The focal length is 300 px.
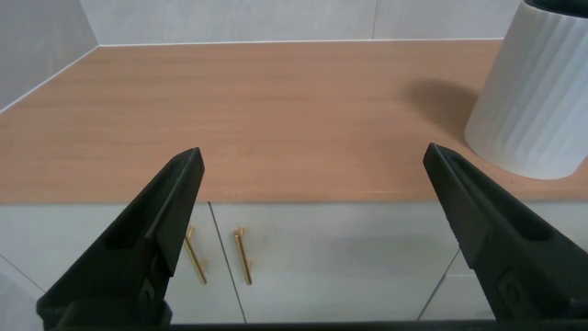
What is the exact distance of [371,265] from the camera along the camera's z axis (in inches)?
21.00

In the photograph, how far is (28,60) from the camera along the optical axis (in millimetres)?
621

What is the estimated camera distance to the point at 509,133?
384mm

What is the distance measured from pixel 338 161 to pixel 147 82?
0.481 m

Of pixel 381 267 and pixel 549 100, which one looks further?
pixel 381 267

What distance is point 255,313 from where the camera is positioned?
704mm

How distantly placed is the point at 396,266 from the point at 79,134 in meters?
0.595

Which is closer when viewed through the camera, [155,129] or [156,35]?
[155,129]

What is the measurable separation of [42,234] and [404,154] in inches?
22.73

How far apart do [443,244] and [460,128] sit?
19.2 centimetres

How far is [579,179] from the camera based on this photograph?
0.398m

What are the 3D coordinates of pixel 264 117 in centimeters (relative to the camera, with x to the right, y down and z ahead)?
(-5.0, -9.2, 53.2)

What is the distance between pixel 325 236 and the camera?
1.533ft

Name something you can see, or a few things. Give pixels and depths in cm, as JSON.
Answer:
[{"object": "bench", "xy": [276, 110], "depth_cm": 54.9}]

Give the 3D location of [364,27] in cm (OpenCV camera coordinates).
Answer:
(19.6, -38.9, 81.6)

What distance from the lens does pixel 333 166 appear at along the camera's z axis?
424 millimetres

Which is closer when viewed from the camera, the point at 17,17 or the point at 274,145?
the point at 274,145

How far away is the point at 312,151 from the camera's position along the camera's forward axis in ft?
1.485
